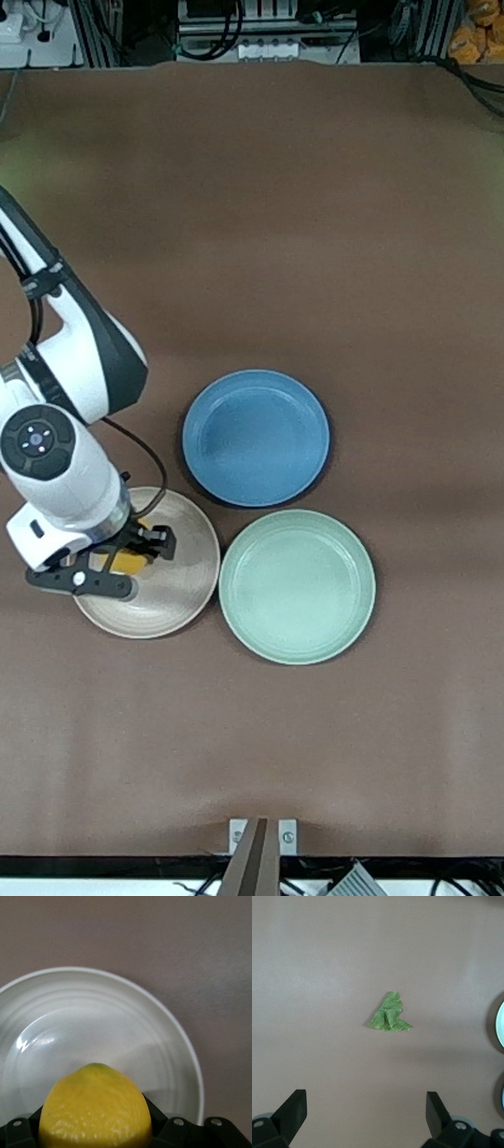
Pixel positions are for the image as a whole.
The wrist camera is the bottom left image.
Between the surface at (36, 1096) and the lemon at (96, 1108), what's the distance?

9.2cm

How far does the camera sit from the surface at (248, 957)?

16.0cm

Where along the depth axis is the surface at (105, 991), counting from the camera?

15.0cm

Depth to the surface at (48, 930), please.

16.4cm

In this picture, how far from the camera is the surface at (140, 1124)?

10.6cm

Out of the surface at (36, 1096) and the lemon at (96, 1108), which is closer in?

the lemon at (96, 1108)

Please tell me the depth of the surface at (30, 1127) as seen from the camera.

9.9cm

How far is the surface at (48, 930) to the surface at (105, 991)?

7.3cm

